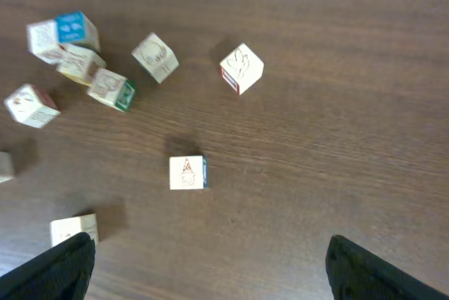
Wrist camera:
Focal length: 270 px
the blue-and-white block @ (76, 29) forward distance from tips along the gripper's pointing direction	22.8 cm
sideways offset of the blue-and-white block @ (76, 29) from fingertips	left 13.7 cm
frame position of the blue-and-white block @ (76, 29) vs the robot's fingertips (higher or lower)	higher
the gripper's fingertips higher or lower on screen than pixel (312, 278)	higher
